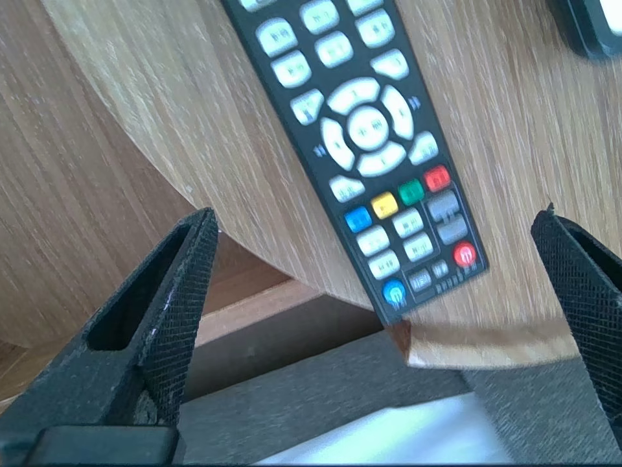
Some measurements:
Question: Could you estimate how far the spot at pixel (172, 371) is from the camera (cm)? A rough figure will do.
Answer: Approximately 9 cm

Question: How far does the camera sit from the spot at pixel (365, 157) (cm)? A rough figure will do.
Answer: Approximately 14 cm

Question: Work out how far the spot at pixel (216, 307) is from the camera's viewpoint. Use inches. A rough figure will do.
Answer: Approximately 8 in

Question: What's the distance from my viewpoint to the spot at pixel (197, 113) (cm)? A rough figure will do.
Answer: Approximately 15 cm

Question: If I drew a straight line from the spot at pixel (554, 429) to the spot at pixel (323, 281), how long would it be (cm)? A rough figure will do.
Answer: Approximately 34 cm

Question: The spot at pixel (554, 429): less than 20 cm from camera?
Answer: Nope

